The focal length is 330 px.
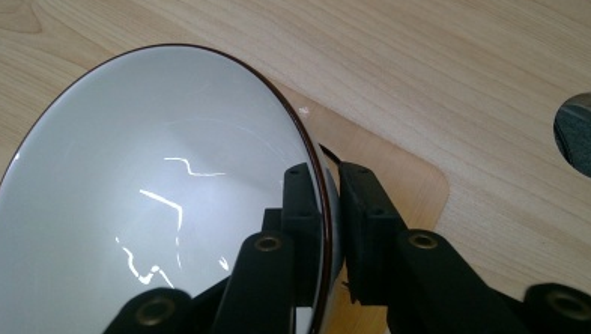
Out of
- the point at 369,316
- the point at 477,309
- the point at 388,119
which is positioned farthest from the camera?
the point at 388,119

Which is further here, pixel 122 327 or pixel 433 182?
pixel 433 182

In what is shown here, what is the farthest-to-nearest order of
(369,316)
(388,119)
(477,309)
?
(388,119) > (369,316) > (477,309)

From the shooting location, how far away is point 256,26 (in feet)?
0.60

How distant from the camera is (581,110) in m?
0.18

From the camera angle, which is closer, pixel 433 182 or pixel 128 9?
pixel 433 182

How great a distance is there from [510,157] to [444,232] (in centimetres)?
5.5

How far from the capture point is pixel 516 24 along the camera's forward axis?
0.609 ft

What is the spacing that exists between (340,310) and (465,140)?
108 millimetres

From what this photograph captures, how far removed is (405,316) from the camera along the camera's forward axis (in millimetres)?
67

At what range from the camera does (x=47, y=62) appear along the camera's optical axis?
0.18 m

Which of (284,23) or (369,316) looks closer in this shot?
(369,316)

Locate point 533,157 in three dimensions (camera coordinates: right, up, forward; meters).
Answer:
(0.126, 0.005, 0.171)

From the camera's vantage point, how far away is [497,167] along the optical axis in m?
0.17

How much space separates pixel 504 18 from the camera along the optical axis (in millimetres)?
186

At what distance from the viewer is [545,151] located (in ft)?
0.56

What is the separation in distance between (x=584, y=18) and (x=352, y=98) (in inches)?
5.75

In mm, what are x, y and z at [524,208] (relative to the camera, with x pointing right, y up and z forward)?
(118, -21, 165)

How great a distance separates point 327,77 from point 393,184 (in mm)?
67

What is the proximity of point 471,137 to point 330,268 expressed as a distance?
13.3cm

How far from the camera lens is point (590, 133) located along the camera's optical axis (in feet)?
0.58

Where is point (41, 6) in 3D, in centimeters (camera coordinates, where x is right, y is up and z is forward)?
(-14.2, 9.0, 18.4)

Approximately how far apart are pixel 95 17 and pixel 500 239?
0.25m
